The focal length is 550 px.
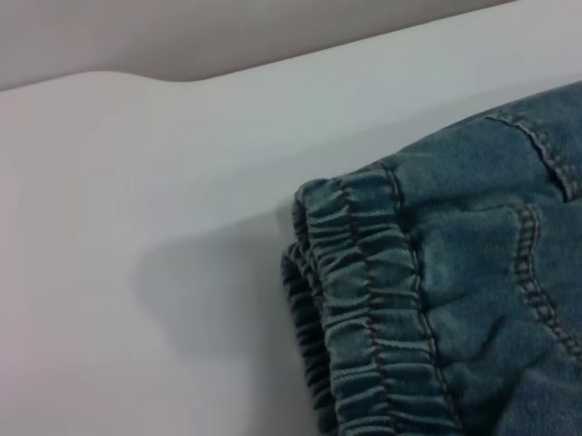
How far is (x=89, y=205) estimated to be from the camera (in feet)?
0.878

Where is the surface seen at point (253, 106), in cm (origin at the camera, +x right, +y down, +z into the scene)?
(-1.7, -6.2, 30.3)

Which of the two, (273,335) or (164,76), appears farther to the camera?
(164,76)

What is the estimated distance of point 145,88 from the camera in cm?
30.5

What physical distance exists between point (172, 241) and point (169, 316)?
37 mm

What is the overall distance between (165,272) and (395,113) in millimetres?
150

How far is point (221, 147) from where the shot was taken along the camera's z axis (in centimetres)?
28.8

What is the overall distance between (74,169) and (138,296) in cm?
7.7

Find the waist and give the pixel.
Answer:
(364, 301)

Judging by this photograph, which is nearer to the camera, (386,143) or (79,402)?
(79,402)

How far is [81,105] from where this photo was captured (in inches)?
11.69

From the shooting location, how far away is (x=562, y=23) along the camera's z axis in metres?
0.347

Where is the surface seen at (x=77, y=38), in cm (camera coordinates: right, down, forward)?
(-10.7, -9.5, 29.0)

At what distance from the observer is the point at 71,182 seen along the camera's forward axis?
273 millimetres

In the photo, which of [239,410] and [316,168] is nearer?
[239,410]

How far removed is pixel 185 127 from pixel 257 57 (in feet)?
0.279

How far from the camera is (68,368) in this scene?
0.231 metres

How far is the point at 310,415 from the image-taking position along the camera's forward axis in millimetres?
226
